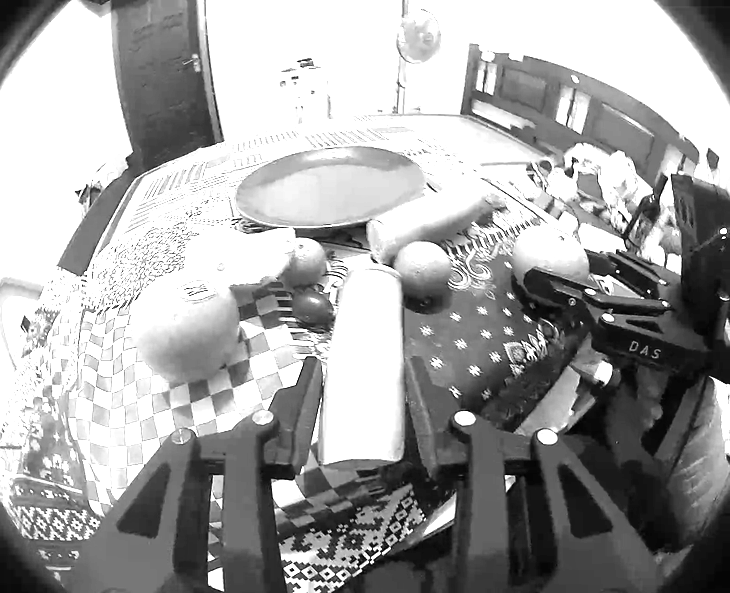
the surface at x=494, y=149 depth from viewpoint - 99.4 cm
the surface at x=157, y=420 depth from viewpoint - 12.1 cm
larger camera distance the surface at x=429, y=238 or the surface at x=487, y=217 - the surface at x=487, y=217
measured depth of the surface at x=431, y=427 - 7.5 cm
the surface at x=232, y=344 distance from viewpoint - 13.9 cm
